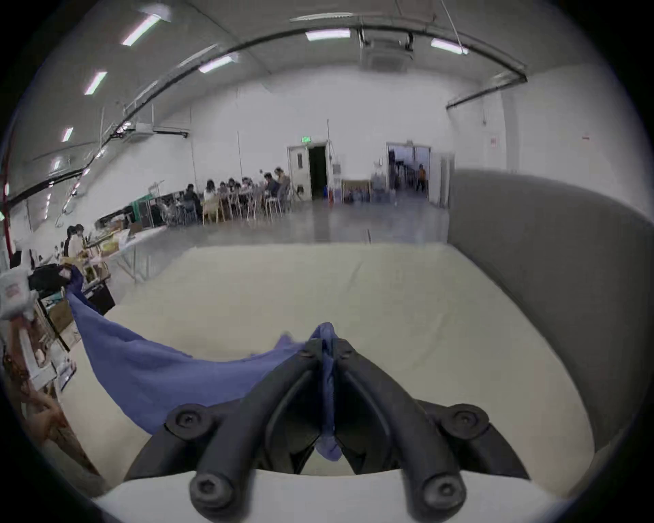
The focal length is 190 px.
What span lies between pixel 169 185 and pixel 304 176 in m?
6.898

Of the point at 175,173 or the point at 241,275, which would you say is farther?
the point at 175,173

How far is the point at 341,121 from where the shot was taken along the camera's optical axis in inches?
226.01

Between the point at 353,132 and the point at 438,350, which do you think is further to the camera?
the point at 353,132

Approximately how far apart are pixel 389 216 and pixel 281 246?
4.027m

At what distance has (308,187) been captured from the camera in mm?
6949

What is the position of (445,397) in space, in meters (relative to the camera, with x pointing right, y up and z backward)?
(0.274, -0.314, -0.320)

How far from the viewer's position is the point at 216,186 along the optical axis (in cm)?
702.9

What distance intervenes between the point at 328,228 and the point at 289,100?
5.699 m

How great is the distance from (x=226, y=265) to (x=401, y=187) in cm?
763.3

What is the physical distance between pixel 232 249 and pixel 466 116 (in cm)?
915.3

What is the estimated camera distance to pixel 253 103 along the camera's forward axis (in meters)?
5.484

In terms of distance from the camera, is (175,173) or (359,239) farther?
(175,173)

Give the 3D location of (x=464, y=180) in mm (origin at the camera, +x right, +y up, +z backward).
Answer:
(797, 472, -872)

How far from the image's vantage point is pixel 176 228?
5.119m

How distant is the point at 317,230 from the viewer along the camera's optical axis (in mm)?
3845

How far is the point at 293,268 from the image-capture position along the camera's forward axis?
960mm

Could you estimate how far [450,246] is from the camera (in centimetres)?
111.2

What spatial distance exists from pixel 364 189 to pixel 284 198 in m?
2.736

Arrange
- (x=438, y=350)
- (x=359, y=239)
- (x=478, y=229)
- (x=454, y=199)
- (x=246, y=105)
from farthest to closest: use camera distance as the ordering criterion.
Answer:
(x=246, y=105) → (x=359, y=239) → (x=454, y=199) → (x=478, y=229) → (x=438, y=350)

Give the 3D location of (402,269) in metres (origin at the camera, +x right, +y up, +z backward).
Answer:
(0.360, -0.037, -0.876)

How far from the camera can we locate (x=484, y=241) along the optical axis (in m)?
0.761

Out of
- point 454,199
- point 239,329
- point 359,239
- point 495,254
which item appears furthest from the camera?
point 359,239
